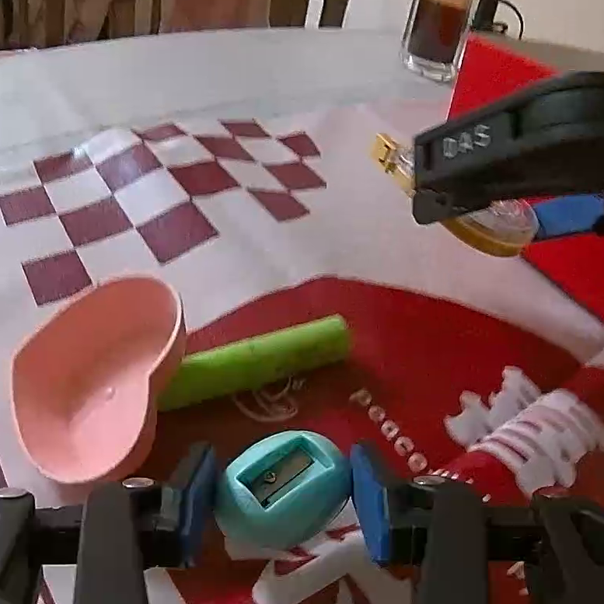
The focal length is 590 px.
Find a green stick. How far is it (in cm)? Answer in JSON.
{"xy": [257, 360], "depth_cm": 21.4}
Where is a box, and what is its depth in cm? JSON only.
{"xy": [490, 69], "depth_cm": 30.0}
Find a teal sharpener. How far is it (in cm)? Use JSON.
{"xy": [281, 488], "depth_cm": 13.1}
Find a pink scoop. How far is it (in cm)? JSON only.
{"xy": [95, 372], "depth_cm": 20.3}
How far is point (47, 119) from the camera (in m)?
0.364
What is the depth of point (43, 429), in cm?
18.4
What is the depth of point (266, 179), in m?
0.330
